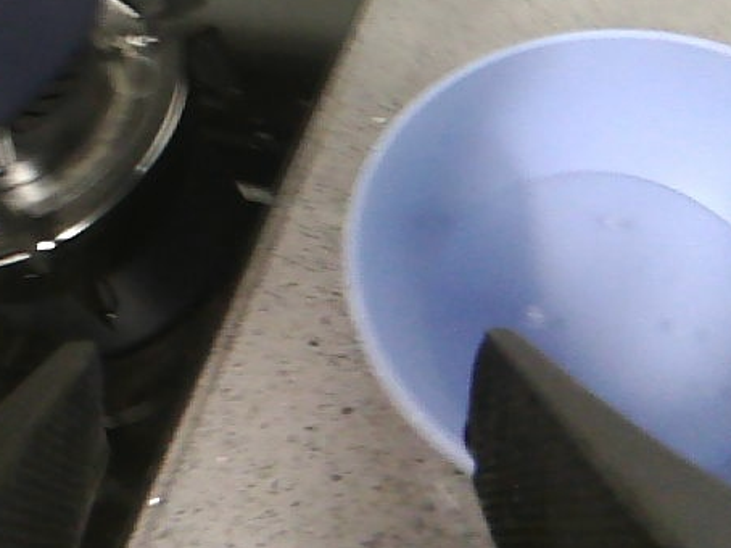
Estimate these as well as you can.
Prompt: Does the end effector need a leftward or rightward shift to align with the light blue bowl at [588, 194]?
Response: right

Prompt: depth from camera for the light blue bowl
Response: 28.7 cm

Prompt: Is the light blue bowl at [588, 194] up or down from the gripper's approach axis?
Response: down

